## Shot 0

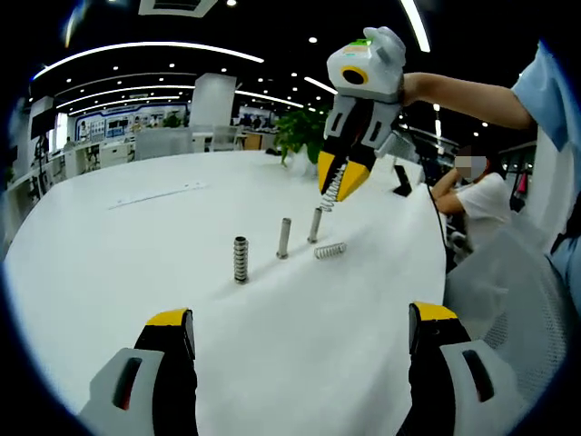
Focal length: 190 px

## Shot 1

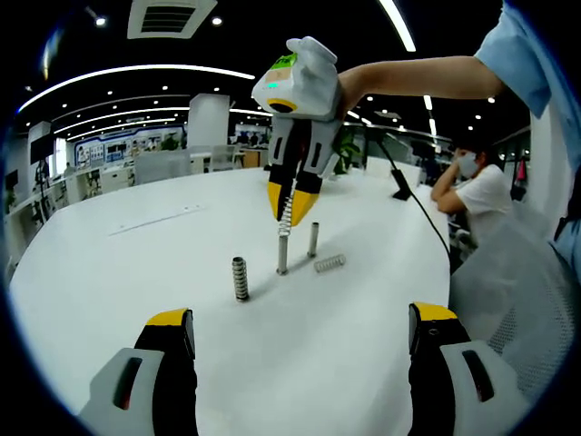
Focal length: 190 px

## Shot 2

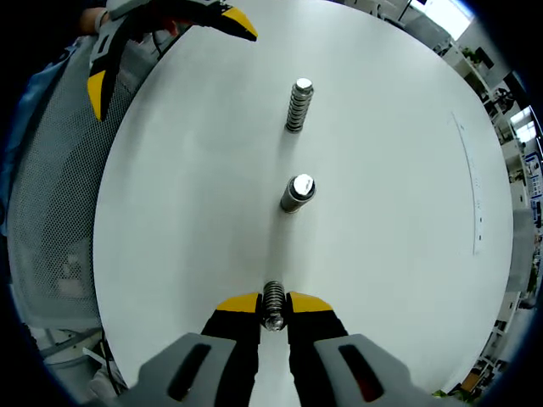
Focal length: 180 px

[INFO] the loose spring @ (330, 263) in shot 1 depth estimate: 29.1 centimeters
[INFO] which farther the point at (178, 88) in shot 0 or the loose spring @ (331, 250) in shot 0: The point at (178, 88) in shot 0
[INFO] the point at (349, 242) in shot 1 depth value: 37.5 centimeters
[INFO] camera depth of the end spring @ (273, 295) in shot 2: 11.1 centimeters
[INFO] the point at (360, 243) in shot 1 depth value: 37.5 centimeters
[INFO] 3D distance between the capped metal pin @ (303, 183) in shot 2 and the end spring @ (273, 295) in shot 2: 7.6 centimeters
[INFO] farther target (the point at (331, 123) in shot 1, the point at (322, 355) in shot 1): The point at (331, 123) in shot 1
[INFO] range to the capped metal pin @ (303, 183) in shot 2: 9.1 centimeters
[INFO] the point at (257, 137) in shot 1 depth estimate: 577.5 centimeters
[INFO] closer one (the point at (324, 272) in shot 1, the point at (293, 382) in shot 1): The point at (293, 382) in shot 1
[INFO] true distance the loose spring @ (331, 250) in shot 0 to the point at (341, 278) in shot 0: 5.6 centimeters
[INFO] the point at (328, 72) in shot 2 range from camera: 17.4 centimeters
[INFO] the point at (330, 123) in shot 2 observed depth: 16.2 centimeters
